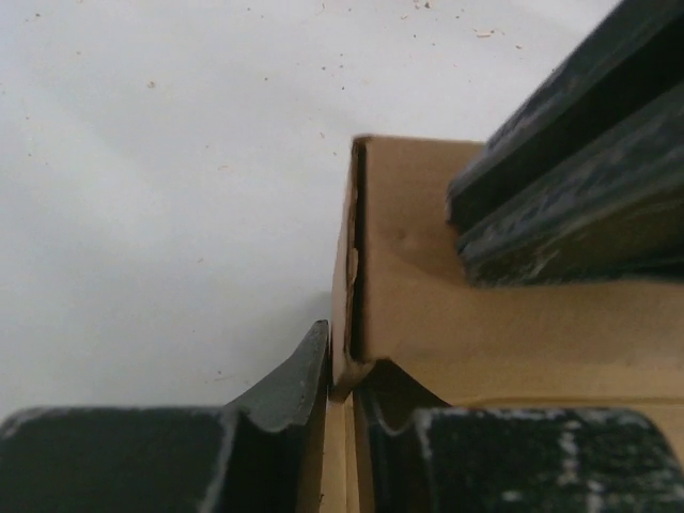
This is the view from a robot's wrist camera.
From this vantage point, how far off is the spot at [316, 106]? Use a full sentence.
In this image, the depth of the spot at [316, 106] is roughly 25.0cm.
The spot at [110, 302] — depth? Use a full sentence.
From the viewpoint of this photo, the spot at [110, 302] is 18.1cm away.
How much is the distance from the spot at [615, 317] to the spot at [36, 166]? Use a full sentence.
The distance from the spot at [615, 317] to the spot at [36, 166] is 26.0cm.
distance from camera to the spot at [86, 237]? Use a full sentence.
The estimated depth of the spot at [86, 237] from the camera is 19.5cm.
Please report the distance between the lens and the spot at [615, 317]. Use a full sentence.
Along the camera's viewing axis, the spot at [615, 317] is 10.1cm out.
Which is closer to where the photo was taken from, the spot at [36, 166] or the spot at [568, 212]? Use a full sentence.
Looking at the spot at [36, 166] and the spot at [568, 212], what sits nearer the lens is the spot at [568, 212].
